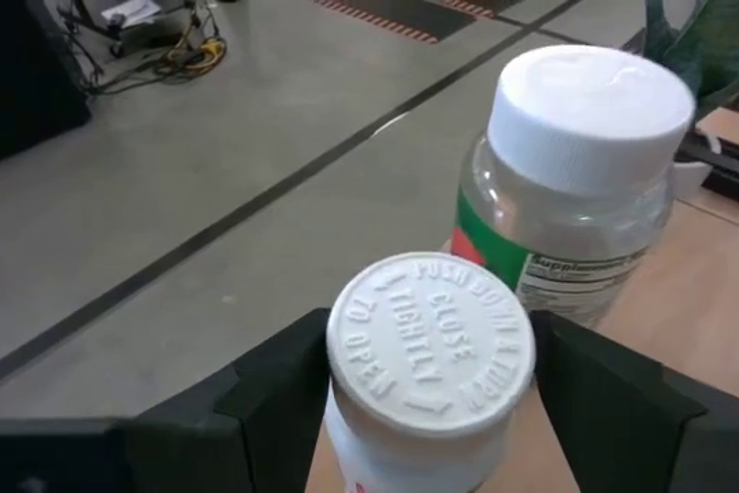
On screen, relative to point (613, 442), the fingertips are higher.
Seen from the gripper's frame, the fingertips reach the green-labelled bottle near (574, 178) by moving 35 millimetres to the right, 35 millimetres up and 12 millimetres forward.
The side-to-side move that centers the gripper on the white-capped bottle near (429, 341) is 3 millimetres to the left.
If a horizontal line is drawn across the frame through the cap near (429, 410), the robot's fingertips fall above it.
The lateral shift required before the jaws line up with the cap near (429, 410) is 4 millimetres to the left.
